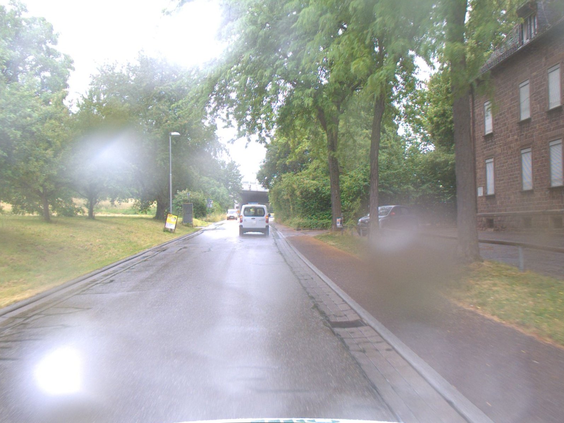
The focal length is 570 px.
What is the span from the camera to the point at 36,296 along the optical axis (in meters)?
10.3

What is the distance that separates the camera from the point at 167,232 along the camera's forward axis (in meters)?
34.8

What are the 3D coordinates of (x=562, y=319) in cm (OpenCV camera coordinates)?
(330, 121, 682)

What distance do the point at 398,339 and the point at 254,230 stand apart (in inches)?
1058

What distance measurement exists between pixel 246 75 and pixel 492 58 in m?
10.9

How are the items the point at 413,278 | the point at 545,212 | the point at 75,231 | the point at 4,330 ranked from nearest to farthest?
the point at 4,330 < the point at 413,278 < the point at 75,231 < the point at 545,212

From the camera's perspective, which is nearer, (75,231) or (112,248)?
(112,248)

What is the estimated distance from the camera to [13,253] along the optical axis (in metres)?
14.1

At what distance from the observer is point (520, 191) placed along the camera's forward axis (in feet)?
94.0

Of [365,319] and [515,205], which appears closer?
[365,319]

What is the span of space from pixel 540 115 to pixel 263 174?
123ft

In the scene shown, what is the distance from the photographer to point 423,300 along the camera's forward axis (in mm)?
9160

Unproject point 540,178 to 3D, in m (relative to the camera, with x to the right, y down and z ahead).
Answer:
(11.97, -1.47, 26.73)

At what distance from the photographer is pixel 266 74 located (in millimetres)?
17737

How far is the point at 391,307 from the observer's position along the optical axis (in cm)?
861

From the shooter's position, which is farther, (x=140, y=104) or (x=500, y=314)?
(x=140, y=104)

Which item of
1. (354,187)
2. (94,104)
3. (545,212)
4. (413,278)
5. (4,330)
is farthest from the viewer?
(354,187)

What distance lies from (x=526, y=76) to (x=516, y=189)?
5.32 meters

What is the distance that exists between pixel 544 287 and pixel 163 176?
117 ft

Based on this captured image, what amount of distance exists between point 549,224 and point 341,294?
19155 mm

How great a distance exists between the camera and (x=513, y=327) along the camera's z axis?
22.7ft

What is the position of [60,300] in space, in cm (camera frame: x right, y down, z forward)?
(-404, 154, 1026)

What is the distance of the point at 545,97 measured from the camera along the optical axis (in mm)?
26125
